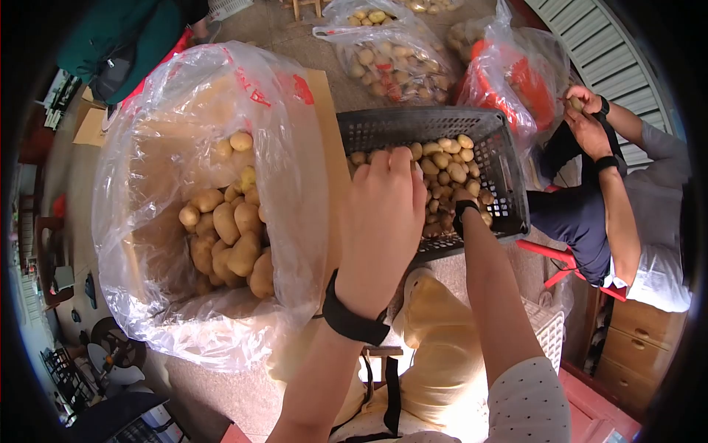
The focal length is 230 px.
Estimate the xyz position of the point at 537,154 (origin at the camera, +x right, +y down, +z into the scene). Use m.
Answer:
(0.761, -0.326, 0.657)

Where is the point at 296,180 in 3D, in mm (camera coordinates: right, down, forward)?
(-67, -64, 265)

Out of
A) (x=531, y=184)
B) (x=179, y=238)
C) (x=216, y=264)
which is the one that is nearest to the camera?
(x=216, y=264)

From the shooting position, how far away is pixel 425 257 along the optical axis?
18.80 inches

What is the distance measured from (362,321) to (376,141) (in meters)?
0.54

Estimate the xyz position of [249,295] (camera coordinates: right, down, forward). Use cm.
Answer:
(-16.2, 9.6, 32.0)

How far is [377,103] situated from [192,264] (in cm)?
75.1

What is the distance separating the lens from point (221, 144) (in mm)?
416

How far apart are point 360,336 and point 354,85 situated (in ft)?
2.67

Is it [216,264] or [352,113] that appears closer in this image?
[216,264]

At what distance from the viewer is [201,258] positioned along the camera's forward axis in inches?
14.72

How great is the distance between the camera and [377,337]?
17.0cm

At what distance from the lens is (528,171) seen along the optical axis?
2.391ft

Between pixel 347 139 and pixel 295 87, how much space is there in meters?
0.30

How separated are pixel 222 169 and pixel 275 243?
0.993 feet

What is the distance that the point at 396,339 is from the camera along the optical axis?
2.426 feet

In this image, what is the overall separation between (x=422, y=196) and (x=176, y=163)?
476mm

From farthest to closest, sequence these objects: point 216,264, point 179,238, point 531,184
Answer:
point 531,184
point 179,238
point 216,264

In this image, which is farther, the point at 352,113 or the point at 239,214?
the point at 352,113

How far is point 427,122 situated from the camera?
19.58 inches

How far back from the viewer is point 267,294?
1.031ft

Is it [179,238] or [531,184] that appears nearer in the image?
[179,238]

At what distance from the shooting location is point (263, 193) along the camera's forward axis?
262 millimetres
